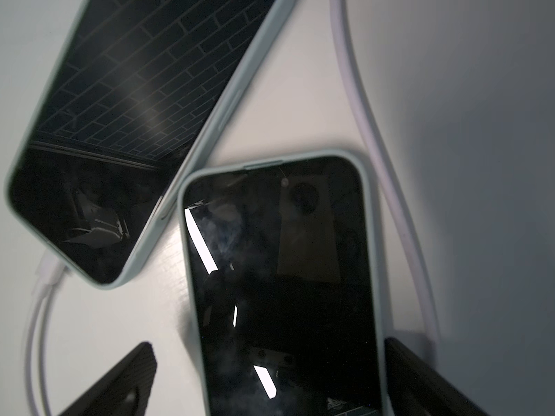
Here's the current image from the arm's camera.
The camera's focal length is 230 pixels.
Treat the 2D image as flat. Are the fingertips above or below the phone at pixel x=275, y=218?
below
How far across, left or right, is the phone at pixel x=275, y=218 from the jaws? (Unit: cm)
right by 0.5
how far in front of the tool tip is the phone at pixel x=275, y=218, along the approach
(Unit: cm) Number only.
1.8
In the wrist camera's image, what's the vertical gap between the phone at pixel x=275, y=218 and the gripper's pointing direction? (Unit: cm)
up by 4.6
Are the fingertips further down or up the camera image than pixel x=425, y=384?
up
